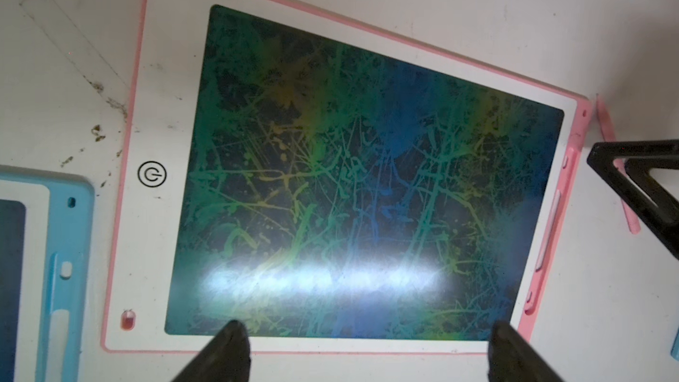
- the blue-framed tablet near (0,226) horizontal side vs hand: Left.
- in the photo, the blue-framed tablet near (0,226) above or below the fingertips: Above.
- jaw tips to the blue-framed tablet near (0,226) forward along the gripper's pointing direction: 5.8 centimetres.
